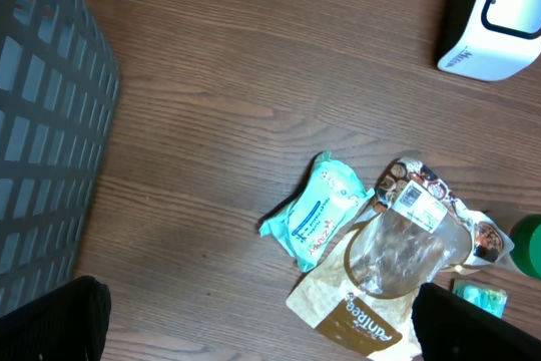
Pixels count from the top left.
from the fingertips, is the white printed label at 416,205 under 61 centimetres away -> Yes.
from the fingertips, is the teal packet at 303,226 under 60 centimetres away -> Yes.
